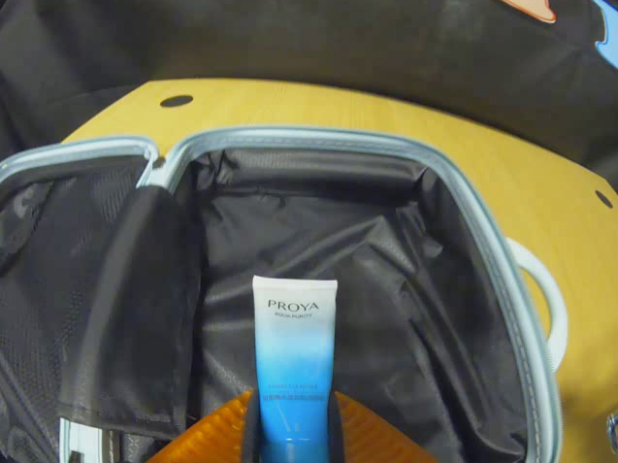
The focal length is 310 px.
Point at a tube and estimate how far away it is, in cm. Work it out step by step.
Pixel: (296, 303)
Edge pixels: (257, 378), (331, 381)
Apparent size = √((331 - 257)² + (381 - 378)²) = 74 px
Real size ≈ 3.2 cm
Distance from the camera = focal length · real size / apparent size = 310 · 3.2 / 74 = 13.4 cm
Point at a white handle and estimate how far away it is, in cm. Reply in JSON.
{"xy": [559, 322], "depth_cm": 19.9}
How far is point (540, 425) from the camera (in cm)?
10.7
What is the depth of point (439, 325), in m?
0.20
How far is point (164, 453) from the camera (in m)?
0.08
